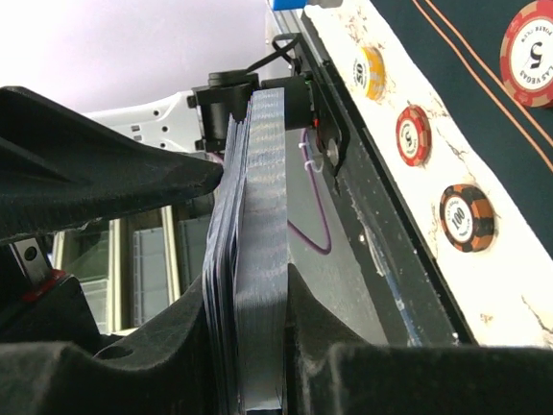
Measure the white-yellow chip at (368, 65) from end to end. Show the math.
Real size ≈ 3.8 cm
Opposite edges: (368, 47), (368, 98)
Size in the image = 98 − 47 = 51 px
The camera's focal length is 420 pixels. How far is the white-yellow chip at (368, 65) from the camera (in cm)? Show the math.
Depth = focal length × real size / size in the image = 420 × 3.8 / 51 = 31.3 cm
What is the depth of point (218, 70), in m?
0.775
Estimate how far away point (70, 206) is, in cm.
10.3
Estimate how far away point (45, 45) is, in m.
0.669
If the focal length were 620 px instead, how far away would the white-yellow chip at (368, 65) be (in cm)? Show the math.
Depth = focal length × real size / size in the image = 620 × 3.8 / 51 = 46.2 cm
